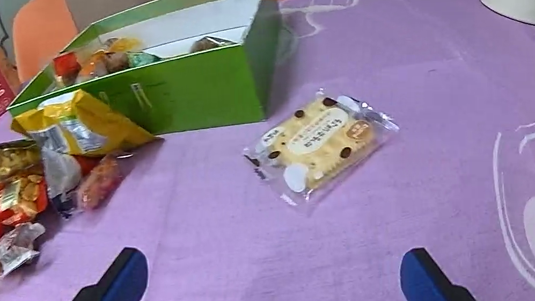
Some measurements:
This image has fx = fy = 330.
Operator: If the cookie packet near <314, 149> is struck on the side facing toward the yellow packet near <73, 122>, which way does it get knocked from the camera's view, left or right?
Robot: right
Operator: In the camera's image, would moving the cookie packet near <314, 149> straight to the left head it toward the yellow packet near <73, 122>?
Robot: yes
